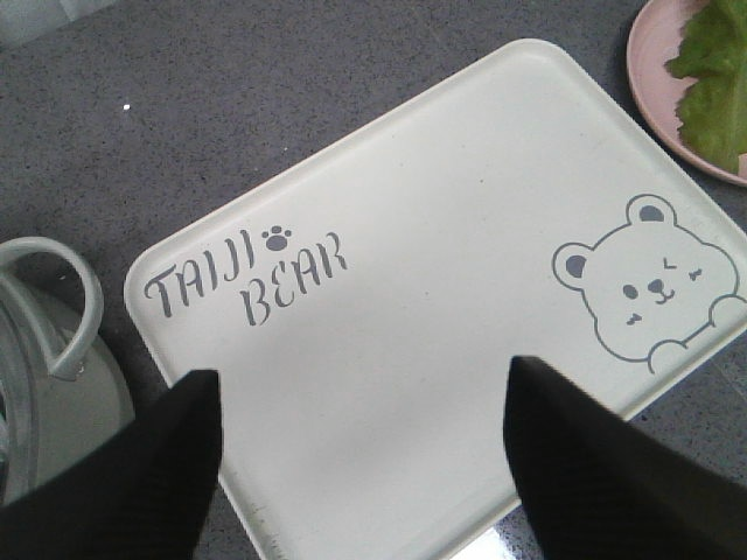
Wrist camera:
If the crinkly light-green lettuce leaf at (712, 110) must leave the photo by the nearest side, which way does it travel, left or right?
right
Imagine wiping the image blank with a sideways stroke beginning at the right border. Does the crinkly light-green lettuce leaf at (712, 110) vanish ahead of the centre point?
yes
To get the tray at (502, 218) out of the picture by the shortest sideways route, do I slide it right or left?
right
